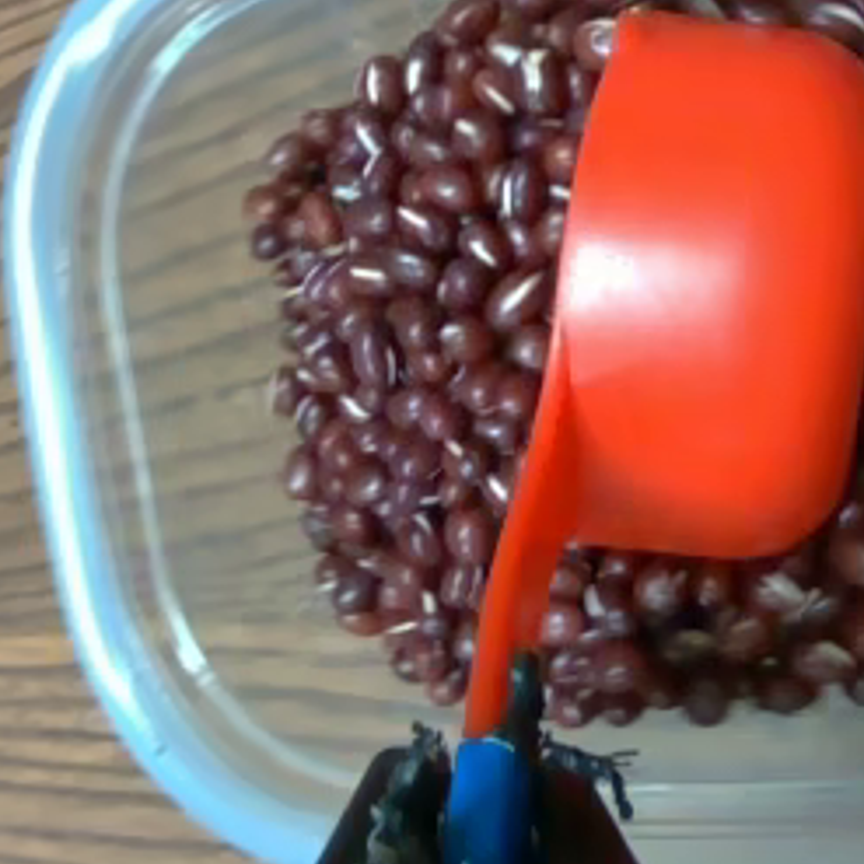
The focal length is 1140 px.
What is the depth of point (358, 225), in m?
0.146
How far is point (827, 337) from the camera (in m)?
0.107
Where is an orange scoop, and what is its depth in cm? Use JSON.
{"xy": [736, 169], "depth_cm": 10.6}
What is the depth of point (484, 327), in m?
0.135
